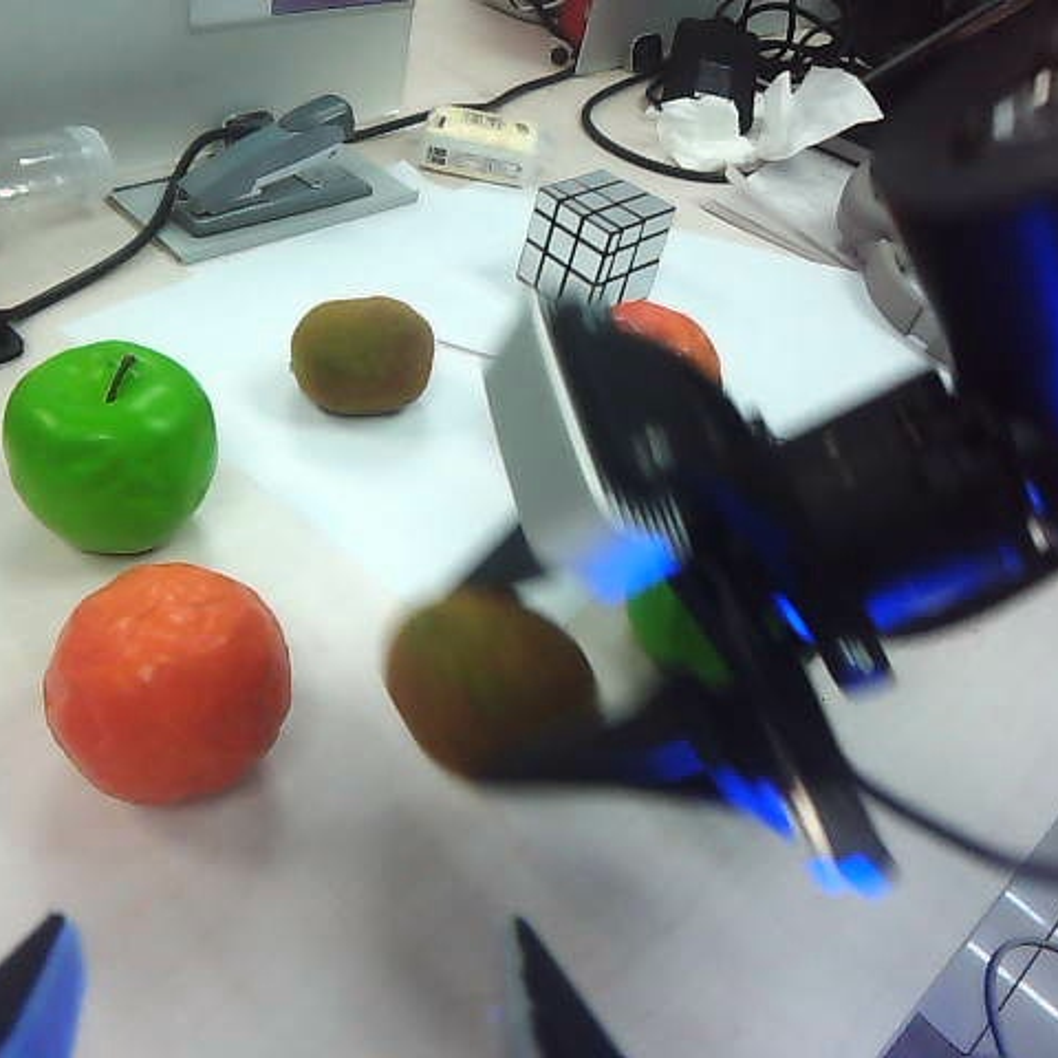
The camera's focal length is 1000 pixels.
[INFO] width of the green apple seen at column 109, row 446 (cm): 7.9
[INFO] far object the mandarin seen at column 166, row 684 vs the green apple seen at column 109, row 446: green apple
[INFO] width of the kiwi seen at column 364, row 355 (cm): 6.8
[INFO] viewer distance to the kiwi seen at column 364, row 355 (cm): 46.4
